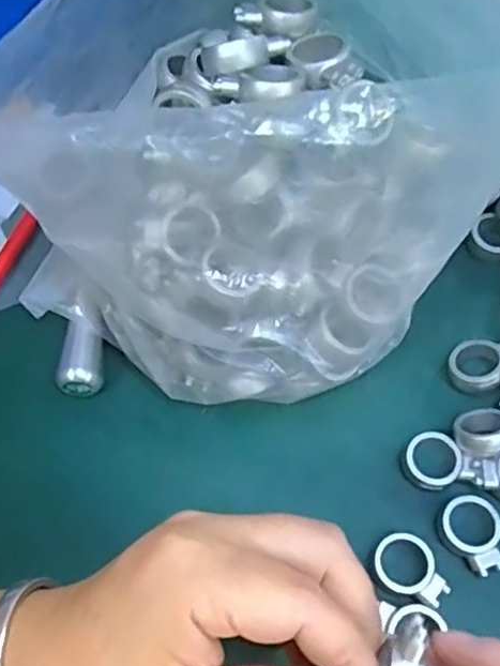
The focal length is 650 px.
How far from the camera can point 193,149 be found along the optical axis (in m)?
0.248

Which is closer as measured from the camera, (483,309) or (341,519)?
(341,519)

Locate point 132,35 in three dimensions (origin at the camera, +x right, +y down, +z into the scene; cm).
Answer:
(-4.9, -12.2, 28.1)

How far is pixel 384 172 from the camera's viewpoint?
267mm

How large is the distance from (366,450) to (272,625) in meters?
0.142

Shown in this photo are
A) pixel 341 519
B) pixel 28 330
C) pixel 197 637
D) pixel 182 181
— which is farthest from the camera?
pixel 28 330

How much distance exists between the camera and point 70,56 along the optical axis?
0.268 meters

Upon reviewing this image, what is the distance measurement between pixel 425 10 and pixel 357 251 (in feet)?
0.287

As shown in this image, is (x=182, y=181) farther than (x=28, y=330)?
No

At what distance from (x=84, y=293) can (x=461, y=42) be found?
0.630 ft

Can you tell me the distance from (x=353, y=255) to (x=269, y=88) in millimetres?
71

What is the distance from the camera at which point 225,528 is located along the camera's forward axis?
19.6cm

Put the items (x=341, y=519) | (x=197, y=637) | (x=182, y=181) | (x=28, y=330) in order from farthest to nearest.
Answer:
(x=28, y=330) > (x=341, y=519) > (x=182, y=181) > (x=197, y=637)

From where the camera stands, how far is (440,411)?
1.035ft

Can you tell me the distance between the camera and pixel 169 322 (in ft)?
0.887

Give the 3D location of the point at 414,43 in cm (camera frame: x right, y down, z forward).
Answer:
(6.2, -10.8, 26.0)

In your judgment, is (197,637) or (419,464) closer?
(197,637)

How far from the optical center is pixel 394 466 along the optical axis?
0.988 feet

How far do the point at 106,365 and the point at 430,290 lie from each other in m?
0.174

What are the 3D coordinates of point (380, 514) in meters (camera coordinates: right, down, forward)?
(0.059, 0.083, 0.292)

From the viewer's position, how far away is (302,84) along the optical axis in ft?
0.859

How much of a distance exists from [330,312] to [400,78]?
0.311 feet

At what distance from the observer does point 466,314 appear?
346mm
